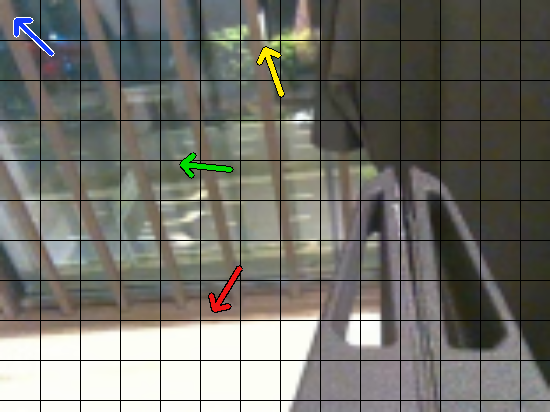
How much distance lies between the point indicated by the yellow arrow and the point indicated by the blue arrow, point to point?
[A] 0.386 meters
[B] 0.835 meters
A
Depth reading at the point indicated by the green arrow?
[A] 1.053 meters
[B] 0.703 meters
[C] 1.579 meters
A
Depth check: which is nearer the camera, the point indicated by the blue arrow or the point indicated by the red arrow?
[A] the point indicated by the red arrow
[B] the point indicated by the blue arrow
B
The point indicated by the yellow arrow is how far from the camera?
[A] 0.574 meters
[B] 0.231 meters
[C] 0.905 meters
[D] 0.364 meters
C
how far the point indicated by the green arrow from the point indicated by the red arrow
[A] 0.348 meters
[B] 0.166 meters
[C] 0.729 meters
A
